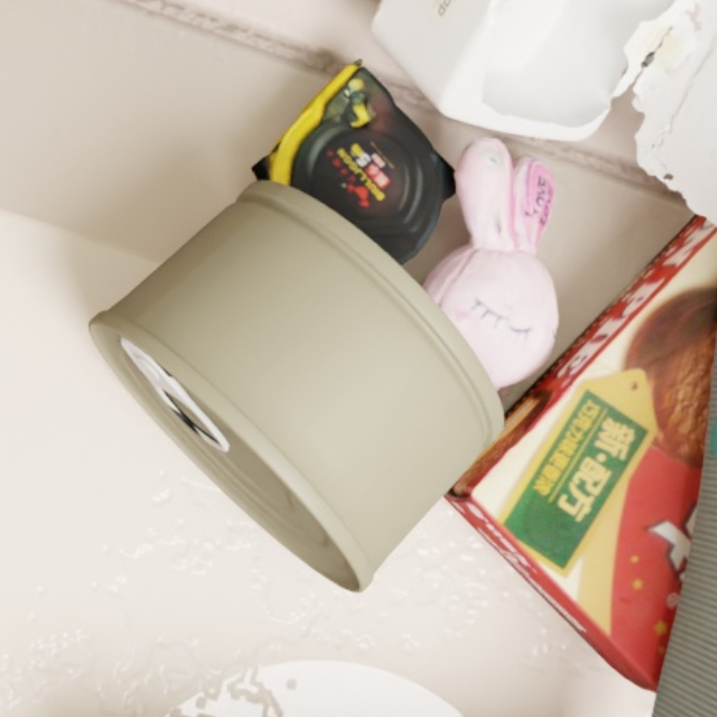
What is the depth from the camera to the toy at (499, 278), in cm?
55.1
